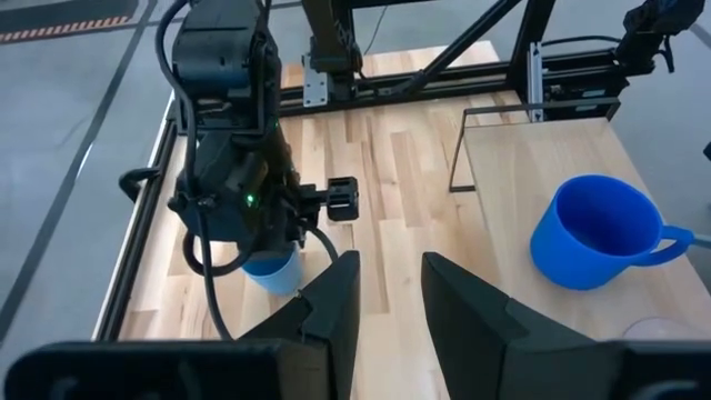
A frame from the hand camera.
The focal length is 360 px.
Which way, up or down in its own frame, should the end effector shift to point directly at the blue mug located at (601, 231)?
Shift down.

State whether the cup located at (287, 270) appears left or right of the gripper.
It's left for the cup located at (287, 270).

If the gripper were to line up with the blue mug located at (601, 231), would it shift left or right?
My answer: right.

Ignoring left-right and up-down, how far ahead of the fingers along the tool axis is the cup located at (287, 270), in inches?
12.9 in in the pointing direction.

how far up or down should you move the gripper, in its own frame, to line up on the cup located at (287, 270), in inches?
You'd move 7.6 in down.

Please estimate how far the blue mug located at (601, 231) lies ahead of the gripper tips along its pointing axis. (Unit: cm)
It's 24.0 cm.

